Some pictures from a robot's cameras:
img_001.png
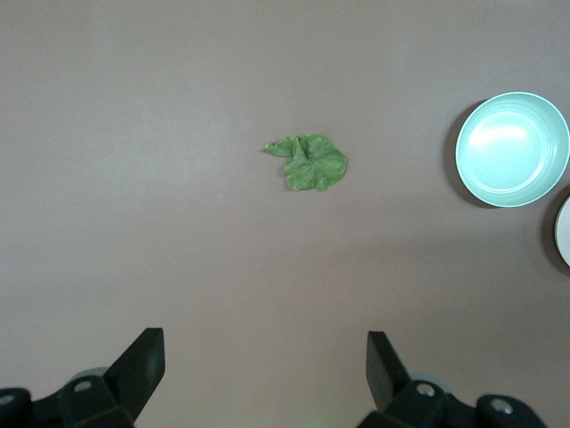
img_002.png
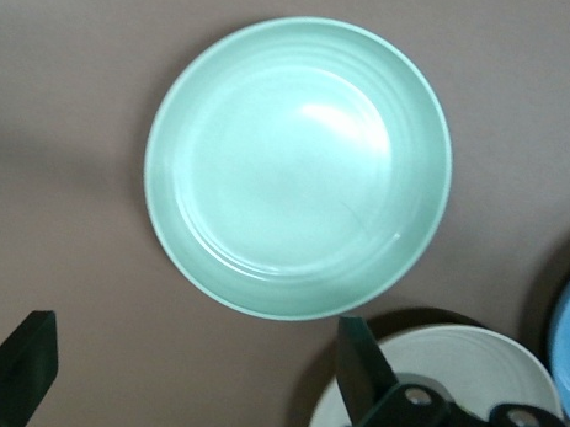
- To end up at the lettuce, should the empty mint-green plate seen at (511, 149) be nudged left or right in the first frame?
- Left.
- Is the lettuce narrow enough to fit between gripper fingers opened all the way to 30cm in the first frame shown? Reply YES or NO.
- YES.
